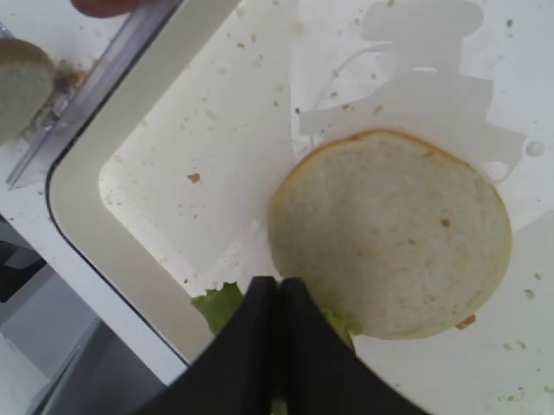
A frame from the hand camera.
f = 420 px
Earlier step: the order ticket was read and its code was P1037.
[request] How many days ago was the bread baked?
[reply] can't tell from the photo
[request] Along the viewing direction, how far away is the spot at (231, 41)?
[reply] 17.6 cm
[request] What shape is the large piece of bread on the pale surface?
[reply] roughly round
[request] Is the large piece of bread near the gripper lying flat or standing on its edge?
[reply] lying flat
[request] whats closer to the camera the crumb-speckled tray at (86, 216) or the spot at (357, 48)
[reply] the spot at (357, 48)
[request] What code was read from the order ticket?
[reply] P1037
